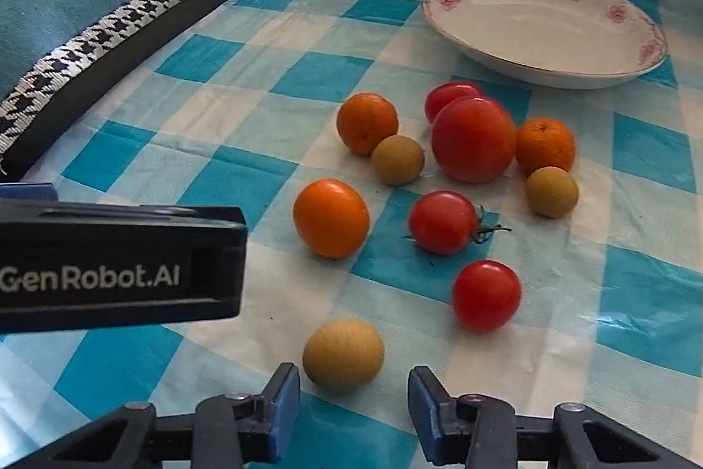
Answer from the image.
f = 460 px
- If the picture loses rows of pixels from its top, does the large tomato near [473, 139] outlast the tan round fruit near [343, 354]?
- no
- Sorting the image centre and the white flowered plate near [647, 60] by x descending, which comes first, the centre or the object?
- the object
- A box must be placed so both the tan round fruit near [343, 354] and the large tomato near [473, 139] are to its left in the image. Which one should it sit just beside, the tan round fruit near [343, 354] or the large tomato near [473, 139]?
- the large tomato
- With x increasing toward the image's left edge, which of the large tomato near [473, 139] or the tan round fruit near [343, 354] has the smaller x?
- the large tomato
